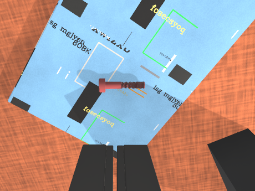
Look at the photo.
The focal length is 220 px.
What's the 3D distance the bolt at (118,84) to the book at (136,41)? Around 4 cm.
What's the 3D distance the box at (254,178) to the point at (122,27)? Around 15 cm.
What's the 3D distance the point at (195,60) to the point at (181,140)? Around 8 cm.
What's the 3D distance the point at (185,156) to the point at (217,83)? Around 8 cm.
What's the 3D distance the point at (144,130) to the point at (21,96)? Around 11 cm.
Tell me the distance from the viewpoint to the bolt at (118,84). Around 17 cm.
